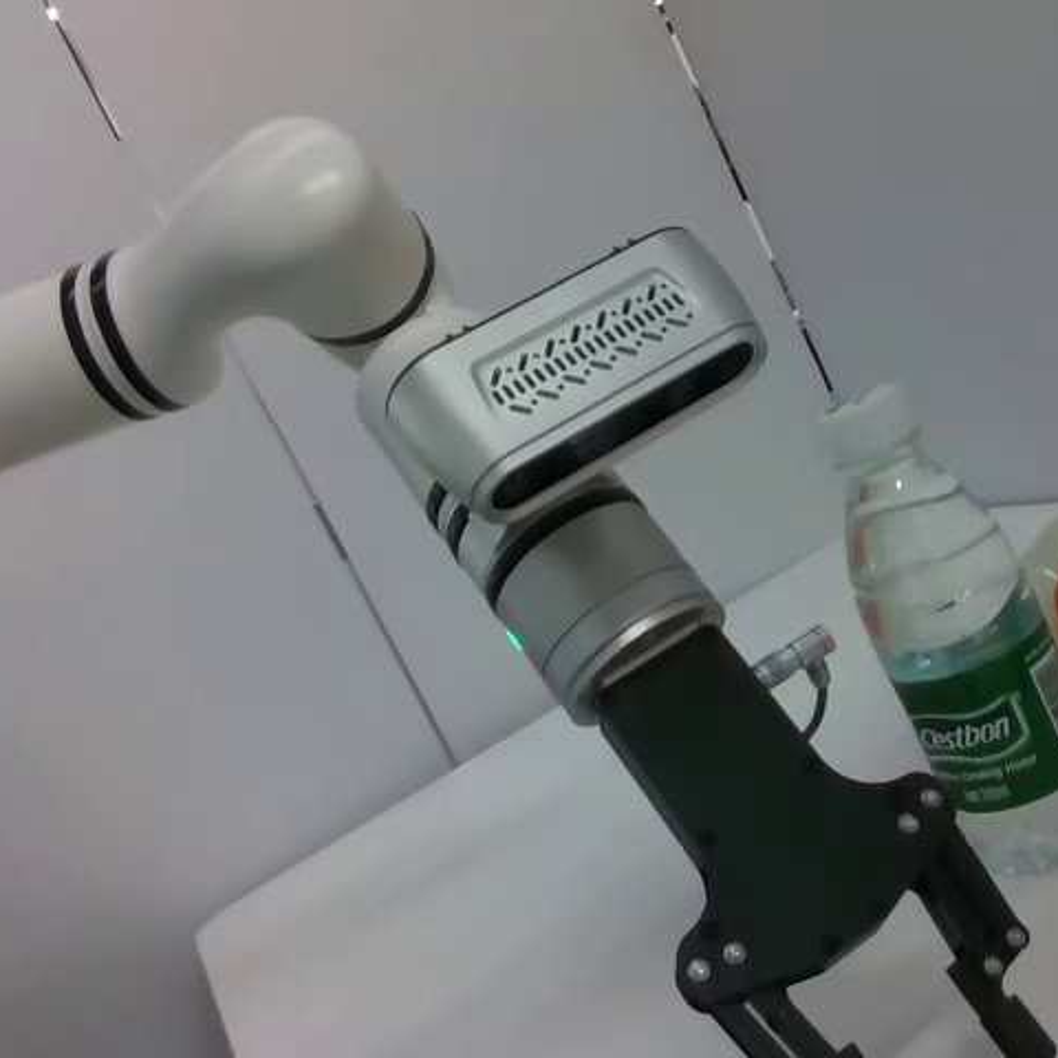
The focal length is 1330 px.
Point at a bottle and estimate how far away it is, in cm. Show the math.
Pixel: (951, 611)
Edge pixels: (885, 665), (1035, 596)
Apparent size = √((1035 − 885)² + (665 − 596)²) = 165 px
Physical size ≈ 5.8 cm
Distance from the camera = focal length × physical size / apparent size = 1330 × 5.8 / 165 = 46.8 cm
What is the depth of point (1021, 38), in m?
0.742
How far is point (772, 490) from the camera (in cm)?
110.2
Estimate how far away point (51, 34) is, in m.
0.877
